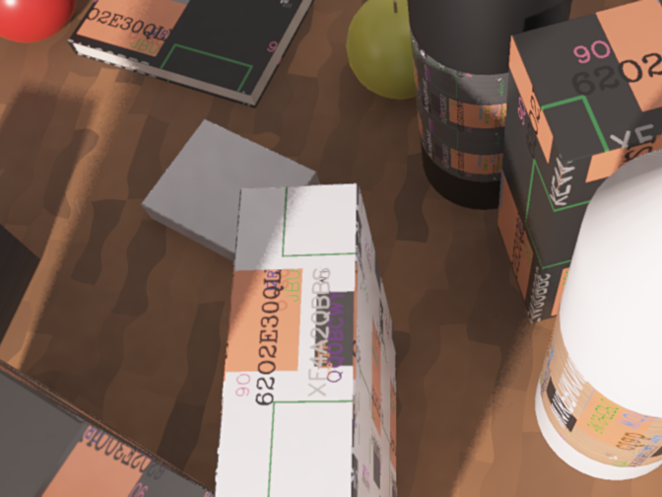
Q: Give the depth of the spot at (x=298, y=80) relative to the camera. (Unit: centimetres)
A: 64.9
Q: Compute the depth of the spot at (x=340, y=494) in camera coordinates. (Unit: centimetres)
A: 30.6
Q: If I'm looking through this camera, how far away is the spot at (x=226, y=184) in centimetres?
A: 59.2
